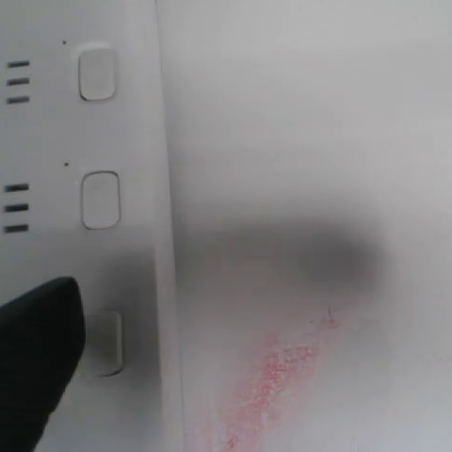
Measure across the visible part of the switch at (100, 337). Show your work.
True span ≈ 1.8 cm
Endpoints: (100, 311), (100, 377)
Apparent span = 377 - 311 = 66 px
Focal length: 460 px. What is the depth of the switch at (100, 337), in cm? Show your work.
Distance = focal length × true span / apparent span = 460 × 1.8 / 66 = 12.5 cm
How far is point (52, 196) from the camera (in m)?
0.14
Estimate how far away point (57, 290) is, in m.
0.11
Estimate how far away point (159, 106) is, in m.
0.17
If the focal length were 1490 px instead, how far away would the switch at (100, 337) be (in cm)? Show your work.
Distance = focal length × true span / apparent span = 1490 × 1.8 / 66 = 40.6 cm
